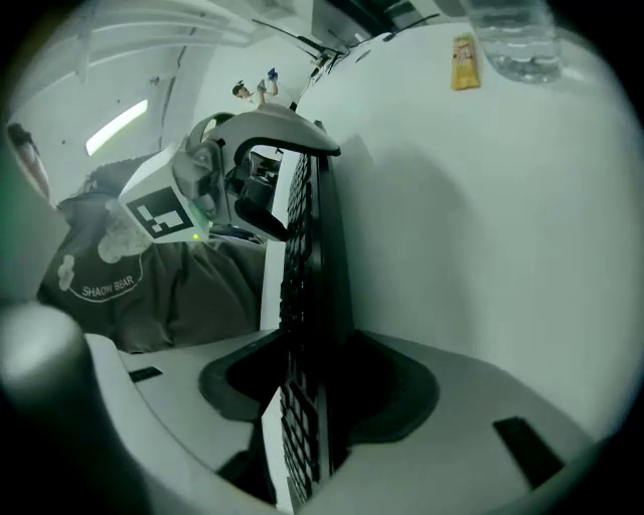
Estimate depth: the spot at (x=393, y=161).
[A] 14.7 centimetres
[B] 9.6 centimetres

B

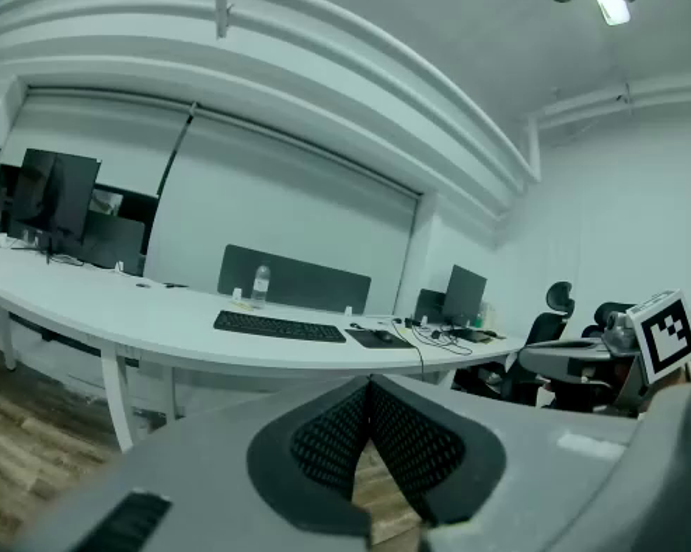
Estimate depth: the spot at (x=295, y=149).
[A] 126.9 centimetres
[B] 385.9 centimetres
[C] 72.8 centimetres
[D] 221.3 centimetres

A

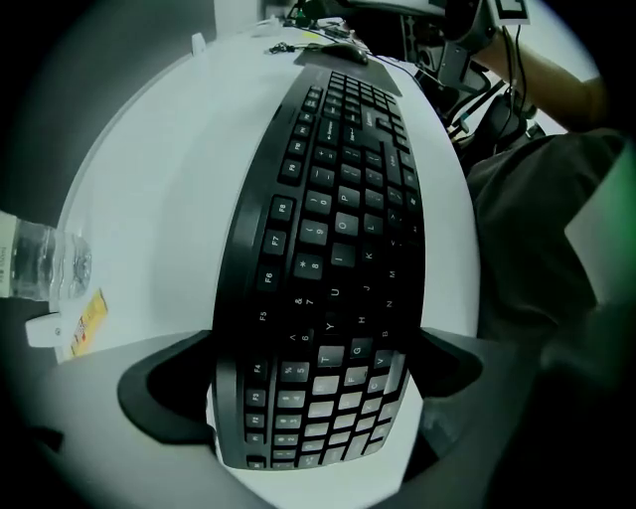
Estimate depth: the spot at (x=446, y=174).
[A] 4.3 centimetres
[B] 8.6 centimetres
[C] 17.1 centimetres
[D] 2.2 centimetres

C

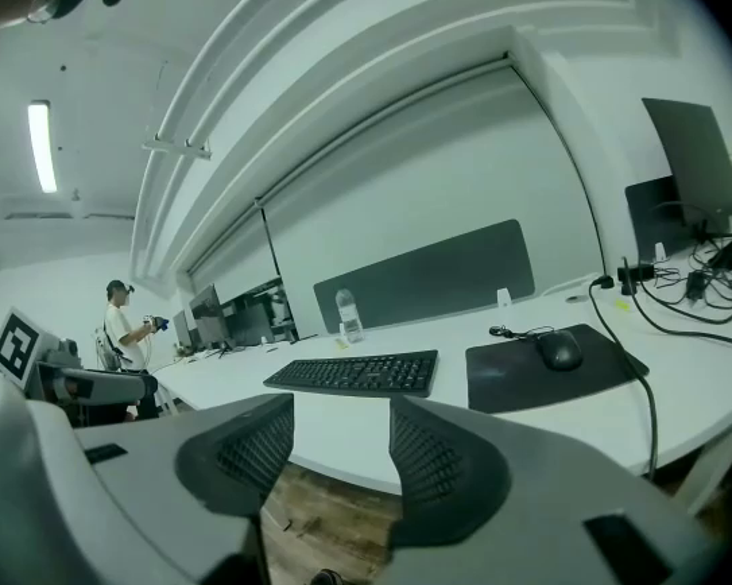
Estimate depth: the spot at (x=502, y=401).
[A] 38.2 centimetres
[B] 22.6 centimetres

B

